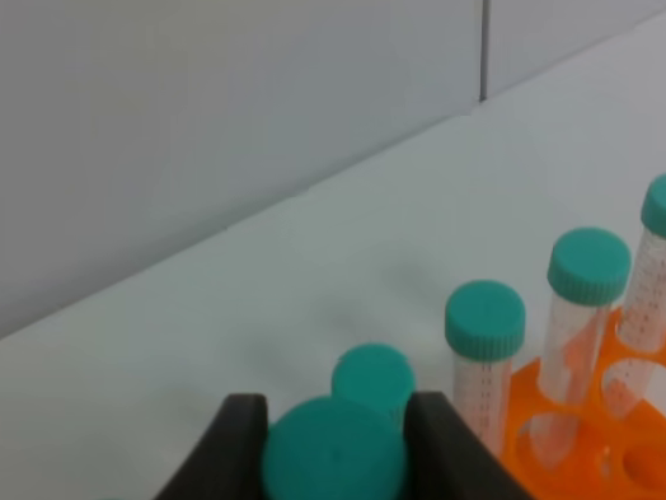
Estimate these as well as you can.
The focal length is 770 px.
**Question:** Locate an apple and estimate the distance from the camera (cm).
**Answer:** Apple not visible

**Question:** Is the gap between the camera and the spot at pixel (652, 277) smaller than 11 centimetres? Answer yes or no.
**Answer:** No

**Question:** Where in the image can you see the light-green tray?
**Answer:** Not visible

**Question:** Would you say the spot at pixel (57, 471) or the spot at pixel (259, 435) is farther from the camera?
**Answer:** spot at pixel (57, 471)

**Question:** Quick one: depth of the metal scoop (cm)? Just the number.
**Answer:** Not visible

**Question:** Work out how far the clamped test tube at pixel (333, 472) is from the spot at pixel (594, 403). Use cm. Just the number.
**Answer:** 19

